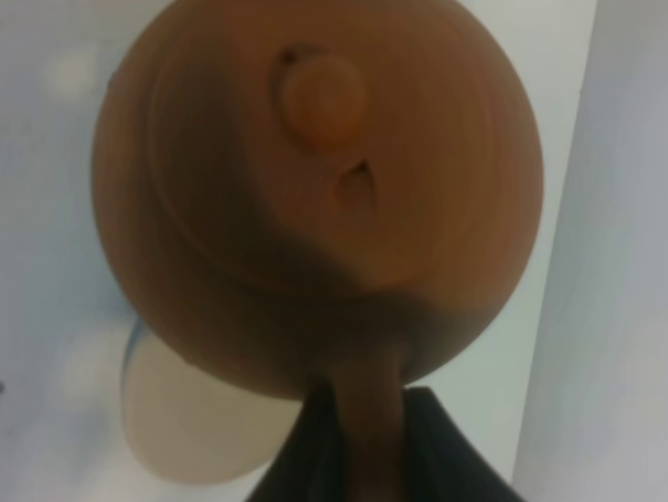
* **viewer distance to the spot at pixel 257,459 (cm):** 27.5
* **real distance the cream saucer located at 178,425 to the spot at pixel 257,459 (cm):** 5.1
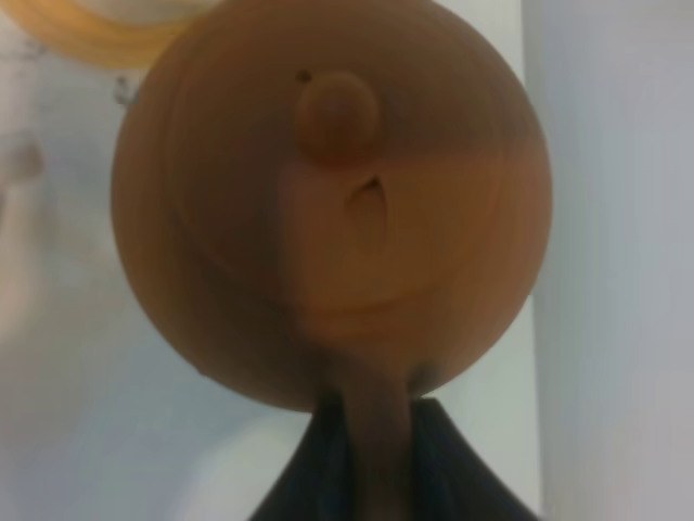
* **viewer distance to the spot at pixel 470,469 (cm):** 9.0
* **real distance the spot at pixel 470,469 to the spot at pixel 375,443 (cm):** 1.6
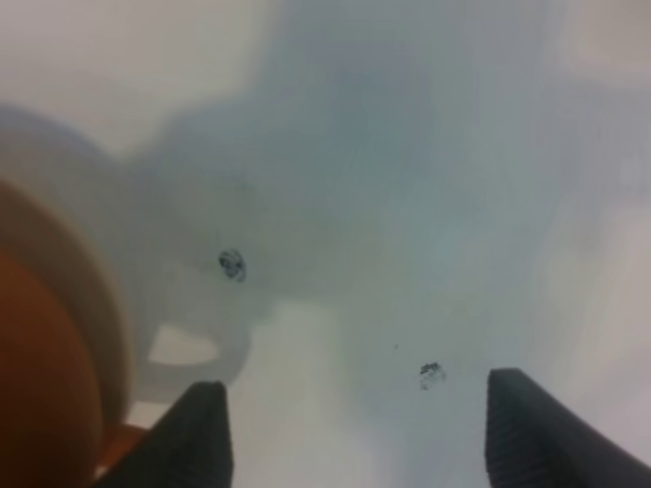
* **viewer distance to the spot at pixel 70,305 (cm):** 15.6
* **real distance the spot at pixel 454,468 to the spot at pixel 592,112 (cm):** 12.5
